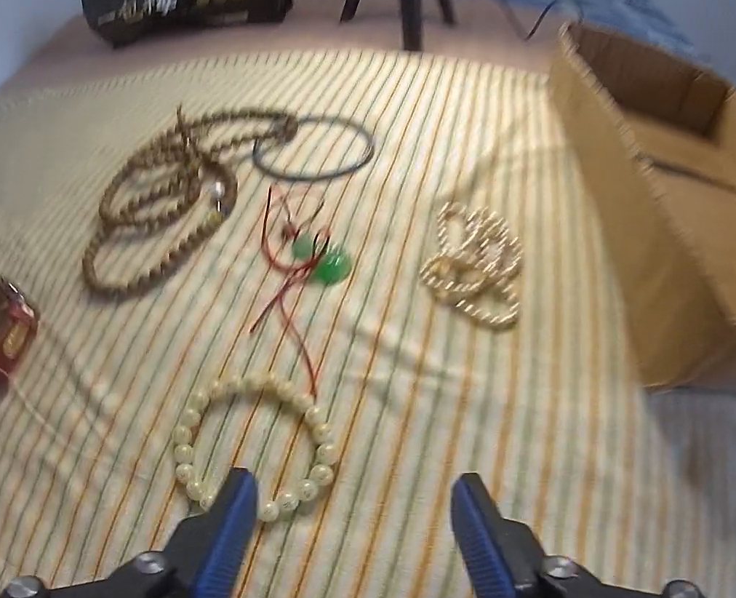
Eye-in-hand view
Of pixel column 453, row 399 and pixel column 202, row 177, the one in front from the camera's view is pixel column 453, row 399.
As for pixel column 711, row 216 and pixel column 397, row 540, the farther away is pixel column 711, row 216.
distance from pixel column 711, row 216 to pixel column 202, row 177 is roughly 316 mm
